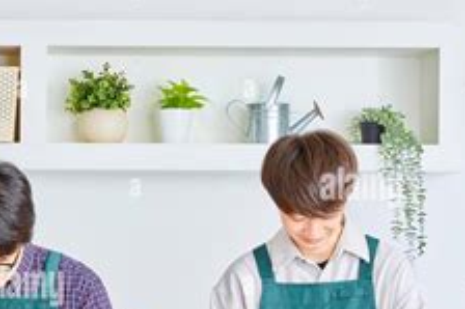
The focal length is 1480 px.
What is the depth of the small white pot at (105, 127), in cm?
511.7
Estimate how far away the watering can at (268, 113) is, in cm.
512.1
